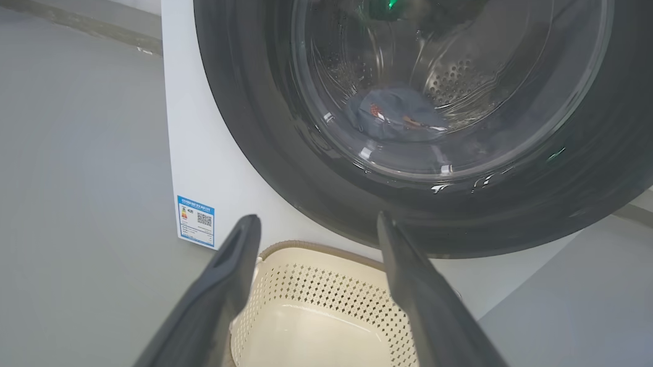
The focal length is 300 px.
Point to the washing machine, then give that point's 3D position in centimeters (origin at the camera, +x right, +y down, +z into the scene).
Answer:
[192,137], at (-19.4, -6.6, 43.8)

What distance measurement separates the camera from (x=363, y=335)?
1.711ft

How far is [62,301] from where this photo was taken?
1.399ft

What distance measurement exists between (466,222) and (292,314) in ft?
1.064

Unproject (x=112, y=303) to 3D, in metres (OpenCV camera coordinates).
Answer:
(-0.315, 0.177, 0.449)

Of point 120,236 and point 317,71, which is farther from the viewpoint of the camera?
point 120,236

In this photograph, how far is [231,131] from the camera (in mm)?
393

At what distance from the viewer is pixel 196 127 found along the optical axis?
0.424 meters

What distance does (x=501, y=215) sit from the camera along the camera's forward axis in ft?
1.179

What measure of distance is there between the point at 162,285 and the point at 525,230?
52.2 cm

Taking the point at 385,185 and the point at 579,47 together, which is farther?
the point at 385,185

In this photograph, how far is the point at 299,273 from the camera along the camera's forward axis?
20.74 inches

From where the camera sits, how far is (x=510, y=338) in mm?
602

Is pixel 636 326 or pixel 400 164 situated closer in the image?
pixel 400 164

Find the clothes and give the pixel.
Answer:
(393, 115)

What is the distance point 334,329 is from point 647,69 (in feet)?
1.696

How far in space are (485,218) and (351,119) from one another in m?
0.208

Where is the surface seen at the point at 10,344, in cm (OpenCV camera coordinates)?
(-40.2, 20.7, 37.3)

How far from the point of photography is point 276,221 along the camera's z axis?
0.500 meters
